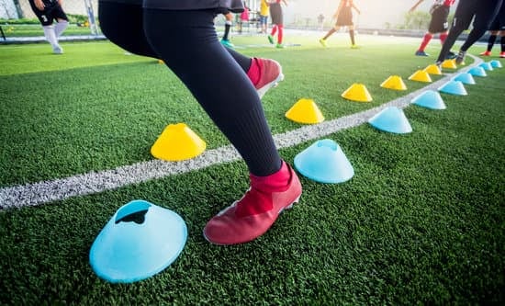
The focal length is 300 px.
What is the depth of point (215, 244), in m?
0.637
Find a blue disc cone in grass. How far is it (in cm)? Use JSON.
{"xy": [138, 243], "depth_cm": 57.7}
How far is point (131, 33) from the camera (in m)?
0.628
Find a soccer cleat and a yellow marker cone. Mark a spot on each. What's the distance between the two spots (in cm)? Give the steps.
Soccer cleat: pixel (255, 209), depth ≈ 66.7 cm
Yellow marker cone: pixel (177, 143), depth ≈ 96.1 cm
Difference in the image plane ≈ 28.8 cm
Depth difference = 96.1 - 66.7 = 29.4 cm
Total distance = √(difference in the image plane² + depth difference²) = √(28.8² + 29.4²) = 41.2 cm
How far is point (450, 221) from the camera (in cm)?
72.4
